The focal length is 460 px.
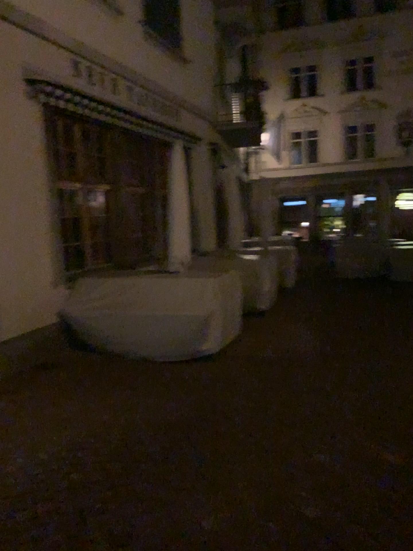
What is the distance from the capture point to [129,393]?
407 cm

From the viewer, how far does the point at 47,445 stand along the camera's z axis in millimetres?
3160

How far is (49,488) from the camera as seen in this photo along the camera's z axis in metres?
2.67

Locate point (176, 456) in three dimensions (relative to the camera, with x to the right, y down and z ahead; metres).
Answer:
(-0.19, 1.22, 3.03)

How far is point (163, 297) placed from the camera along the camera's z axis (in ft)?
16.3

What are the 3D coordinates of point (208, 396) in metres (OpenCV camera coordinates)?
(0.03, 1.11, 4.05)

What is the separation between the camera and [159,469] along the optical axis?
287 centimetres

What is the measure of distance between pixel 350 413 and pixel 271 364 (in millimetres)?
1265

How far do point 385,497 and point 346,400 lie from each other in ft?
4.48

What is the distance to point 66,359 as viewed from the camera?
498 centimetres

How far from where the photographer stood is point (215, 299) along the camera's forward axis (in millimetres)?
4812

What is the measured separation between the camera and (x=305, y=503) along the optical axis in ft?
8.48

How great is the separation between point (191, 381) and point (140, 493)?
1811 millimetres

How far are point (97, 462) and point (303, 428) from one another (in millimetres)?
1530

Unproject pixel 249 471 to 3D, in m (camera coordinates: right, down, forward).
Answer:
(0.27, 1.26, 2.88)

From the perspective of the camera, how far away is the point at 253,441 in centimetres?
326
